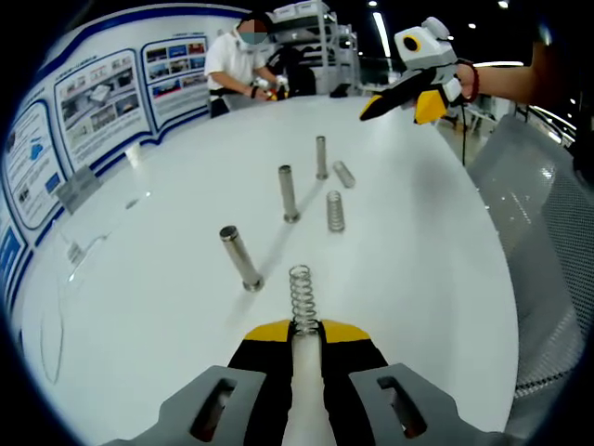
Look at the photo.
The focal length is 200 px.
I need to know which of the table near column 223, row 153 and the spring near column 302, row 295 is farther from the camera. table
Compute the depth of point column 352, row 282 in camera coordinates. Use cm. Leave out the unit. 14.3
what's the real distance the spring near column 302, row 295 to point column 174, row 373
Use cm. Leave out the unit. 11.8
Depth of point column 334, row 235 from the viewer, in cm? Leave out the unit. 18.1
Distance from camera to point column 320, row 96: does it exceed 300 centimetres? No.
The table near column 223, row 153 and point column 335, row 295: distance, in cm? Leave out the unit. 39.2
